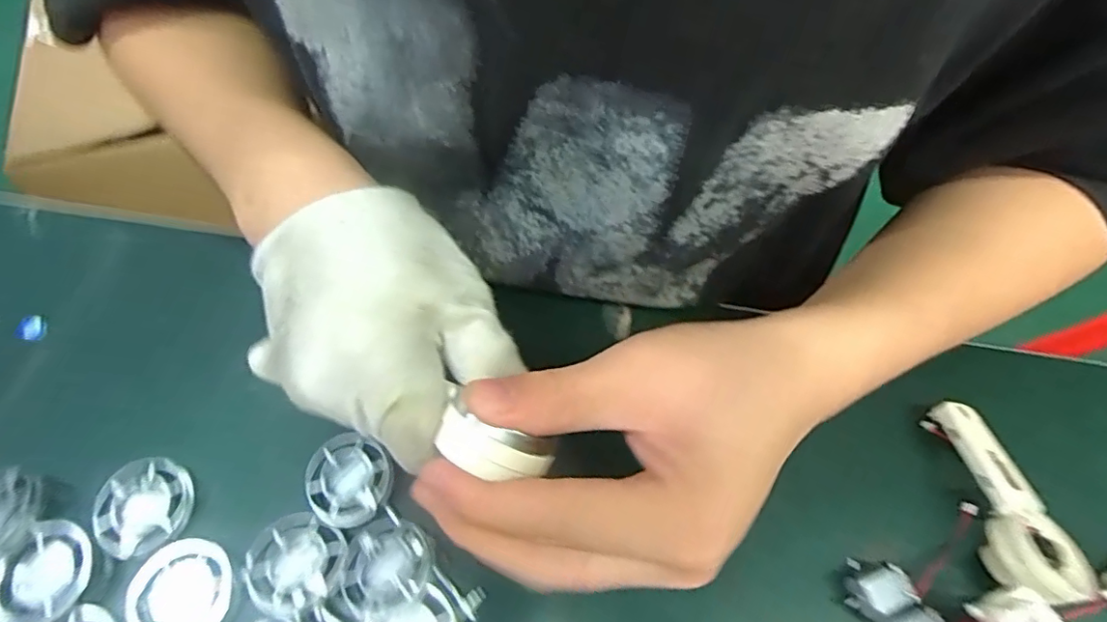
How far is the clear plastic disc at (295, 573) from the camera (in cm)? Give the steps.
Edge pixels: (319, 520), (260, 613)
Actual size ≈ 4.7 cm
Size in the image = √((319 - 260)² + (613 - 520)²) = 110 px
Focal length ≈ 550 px
Distance from the camera = focal length × actual size / size in the image = 550 × 4.7 / 110 = 23.5 cm
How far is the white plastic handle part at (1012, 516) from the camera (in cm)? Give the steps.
Edge pixels: (928, 409), (1073, 603)
Actual size ≈ 11.6 cm
Size in the image = √((1073 - 928)² + (603 - 409)²) = 242 px
Distance from the camera = focal length × actual size / size in the image = 550 × 11.6 / 242 = 26.4 cm
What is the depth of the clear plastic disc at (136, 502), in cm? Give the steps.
Edge pixels: (92, 507), (194, 507)
Actual size ≈ 4.6 cm
Size in the image = 194 - 92 = 102 px
Distance from the camera = focal length × actual size / size in the image = 550 × 4.6 / 102 = 24.8 cm
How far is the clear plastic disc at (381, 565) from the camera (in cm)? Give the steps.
Edge pixels: (384, 520), (384, 621)
Actual size ≈ 4.3 cm
Size in the image = 621 - 520 = 101 px
Distance from the camera = focal length × actual size / size in the image = 550 × 4.3 / 101 = 23.4 cm
